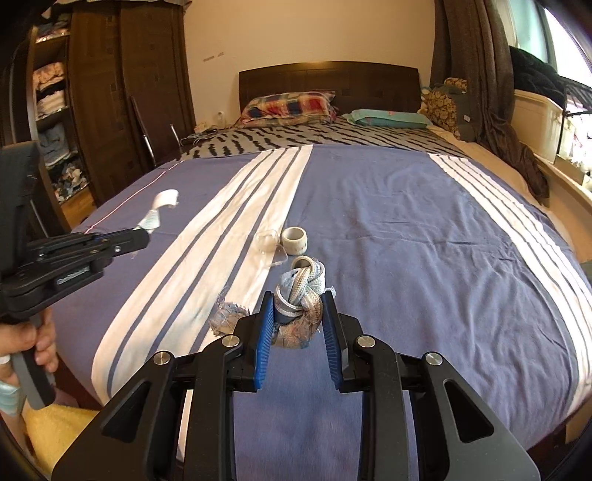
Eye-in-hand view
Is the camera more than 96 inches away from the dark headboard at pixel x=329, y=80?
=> No
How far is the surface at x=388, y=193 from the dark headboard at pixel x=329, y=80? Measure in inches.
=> 58.9
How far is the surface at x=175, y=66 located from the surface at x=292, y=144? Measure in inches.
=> 66.5
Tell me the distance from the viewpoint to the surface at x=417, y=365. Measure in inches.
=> 2.5
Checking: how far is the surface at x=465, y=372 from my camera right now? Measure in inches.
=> 5.8
